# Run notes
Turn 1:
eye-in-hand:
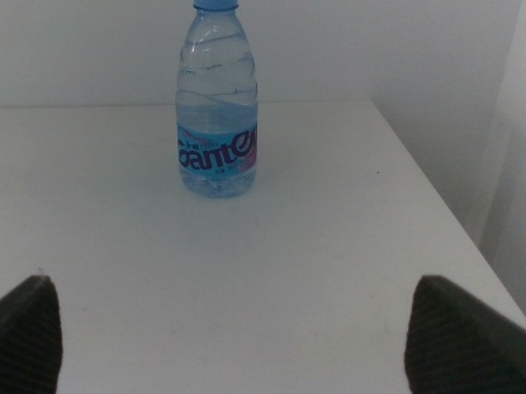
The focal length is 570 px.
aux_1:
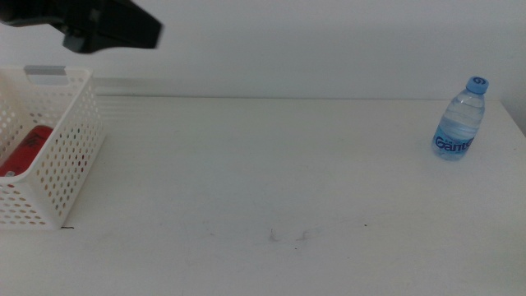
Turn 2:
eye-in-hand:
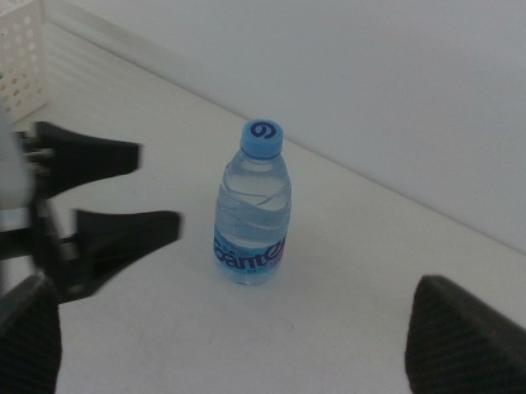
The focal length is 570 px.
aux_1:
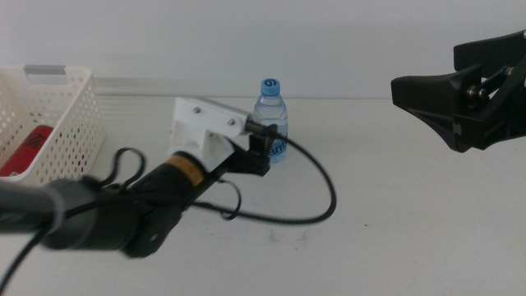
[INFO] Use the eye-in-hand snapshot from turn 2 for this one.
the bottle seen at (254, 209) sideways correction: Right: 31 millimetres.
